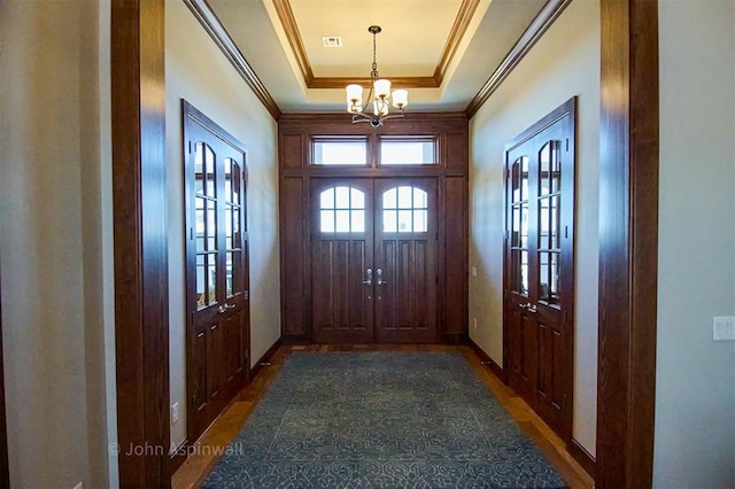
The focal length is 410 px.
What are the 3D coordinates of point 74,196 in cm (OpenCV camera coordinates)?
(-118, -19, 163)

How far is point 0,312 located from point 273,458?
1895mm

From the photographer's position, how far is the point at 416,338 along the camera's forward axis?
5.79 meters

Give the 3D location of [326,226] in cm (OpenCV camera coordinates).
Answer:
(-58, -25, 578)

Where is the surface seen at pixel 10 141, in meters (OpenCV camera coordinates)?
(-1.31, -0.38, 1.49)

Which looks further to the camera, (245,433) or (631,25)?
(245,433)

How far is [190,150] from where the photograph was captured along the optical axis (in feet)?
9.55

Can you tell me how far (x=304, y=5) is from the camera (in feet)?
11.3

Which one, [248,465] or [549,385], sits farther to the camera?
[549,385]

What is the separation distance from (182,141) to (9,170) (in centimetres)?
137

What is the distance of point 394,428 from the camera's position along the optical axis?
3.18 metres

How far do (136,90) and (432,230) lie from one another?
451 cm

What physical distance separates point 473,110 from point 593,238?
328 cm

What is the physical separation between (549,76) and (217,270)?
3.10 m

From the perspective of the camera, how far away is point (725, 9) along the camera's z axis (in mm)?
1721

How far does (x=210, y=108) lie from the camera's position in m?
3.31

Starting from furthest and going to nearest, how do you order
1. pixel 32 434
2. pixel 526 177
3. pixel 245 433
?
1. pixel 526 177
2. pixel 245 433
3. pixel 32 434

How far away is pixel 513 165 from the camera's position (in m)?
4.02

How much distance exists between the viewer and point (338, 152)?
19.1ft

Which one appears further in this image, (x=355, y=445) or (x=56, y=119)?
(x=355, y=445)

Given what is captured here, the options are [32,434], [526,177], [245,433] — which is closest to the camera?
[32,434]

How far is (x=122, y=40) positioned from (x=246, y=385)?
11.0 ft

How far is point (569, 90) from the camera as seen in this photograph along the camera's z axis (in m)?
2.85
